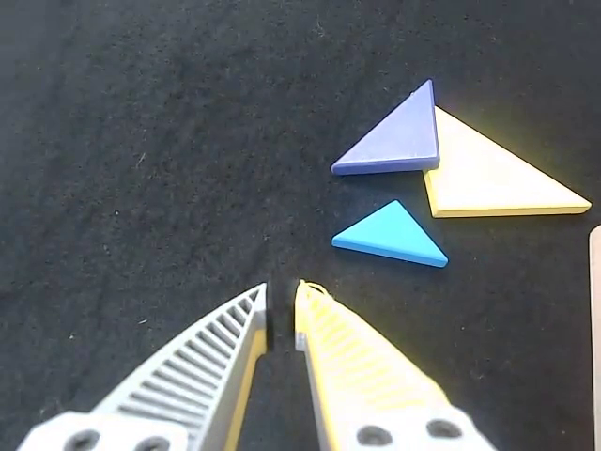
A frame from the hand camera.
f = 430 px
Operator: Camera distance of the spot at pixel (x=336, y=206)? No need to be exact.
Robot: 20 cm
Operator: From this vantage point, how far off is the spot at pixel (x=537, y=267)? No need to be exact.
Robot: 18 cm
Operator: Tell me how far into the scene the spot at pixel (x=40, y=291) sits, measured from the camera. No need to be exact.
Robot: 18 cm
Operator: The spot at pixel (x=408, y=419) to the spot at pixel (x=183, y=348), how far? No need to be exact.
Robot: 5 cm
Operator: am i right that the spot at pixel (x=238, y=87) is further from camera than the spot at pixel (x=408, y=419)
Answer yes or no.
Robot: yes
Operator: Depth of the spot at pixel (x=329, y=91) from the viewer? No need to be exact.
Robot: 23 cm
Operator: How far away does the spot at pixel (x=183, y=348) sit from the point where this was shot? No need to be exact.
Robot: 10 cm
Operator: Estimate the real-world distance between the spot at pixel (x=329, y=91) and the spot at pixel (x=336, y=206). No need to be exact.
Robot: 7 cm
